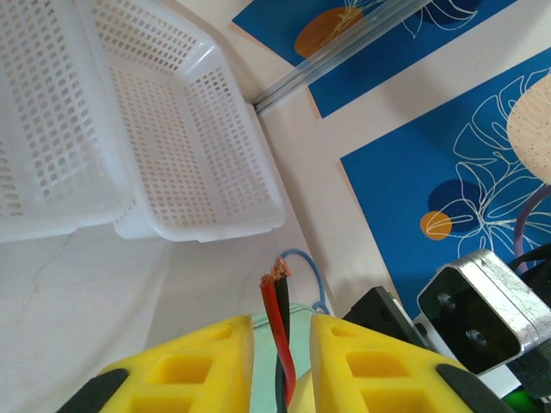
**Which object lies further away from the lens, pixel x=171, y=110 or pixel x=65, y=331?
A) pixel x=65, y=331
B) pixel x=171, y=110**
B

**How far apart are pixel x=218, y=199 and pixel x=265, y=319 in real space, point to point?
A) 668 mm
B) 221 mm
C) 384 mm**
B

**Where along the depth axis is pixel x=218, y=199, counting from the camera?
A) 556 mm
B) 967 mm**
A

